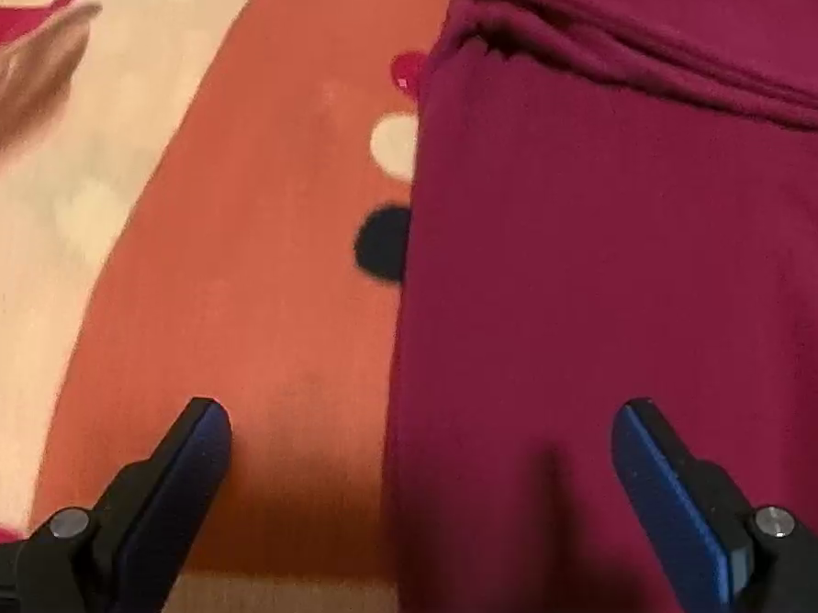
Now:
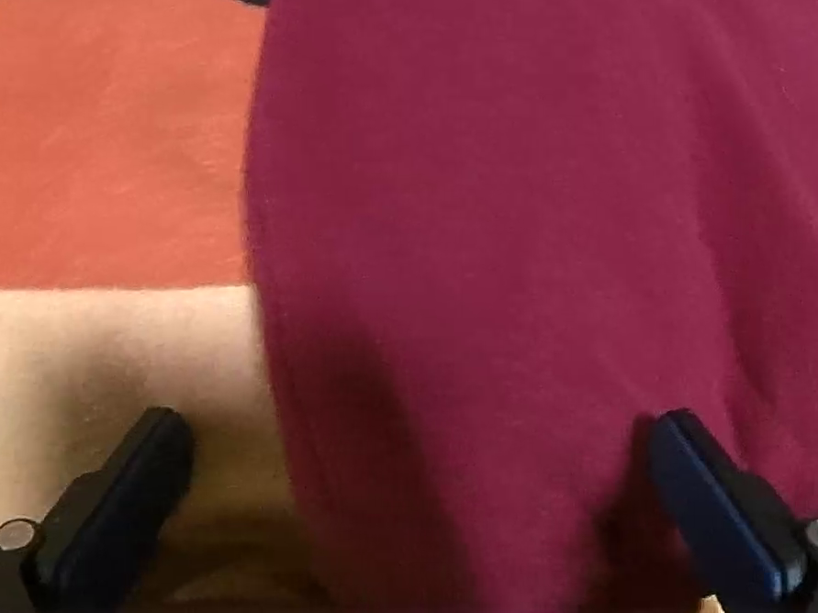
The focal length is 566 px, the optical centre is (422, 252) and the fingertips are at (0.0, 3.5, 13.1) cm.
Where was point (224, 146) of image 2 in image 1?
[364, 448]
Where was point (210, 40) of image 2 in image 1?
[346, 329]
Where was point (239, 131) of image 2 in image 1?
[378, 435]
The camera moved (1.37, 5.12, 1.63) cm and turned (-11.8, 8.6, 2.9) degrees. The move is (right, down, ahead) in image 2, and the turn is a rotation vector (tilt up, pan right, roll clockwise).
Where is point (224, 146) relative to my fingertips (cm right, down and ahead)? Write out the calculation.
Match in image 1: (364, 448)
Lens distortion: too large to triangulate
Estimated depth ≈ 13.7 cm
Right of the camera ≈ -5.1 cm
Down from the camera ≈ -2.7 cm
Offset = (right, down, depth) - fingertips = (-5.1, -2.7, 13.7) - (0.0, 3.5, 13.1) = (-5.1, -6.2, 0.6) cm
Between the fingers? no
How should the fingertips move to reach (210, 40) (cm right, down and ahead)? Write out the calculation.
Match in image 1: (346, 329)
Lens distortion: too large to triangulate
Estimated depth ≈ 14.9 cm
Right of the camera ≈ -6.2 cm
Down from the camera ≈ -6.2 cm
Offset = (right, down, depth) - fingertips = (-6.2, -6.2, 14.9) - (0.0, 3.5, 13.1) = (-6.2, -9.7, 1.8) cm
Between the fingers? no
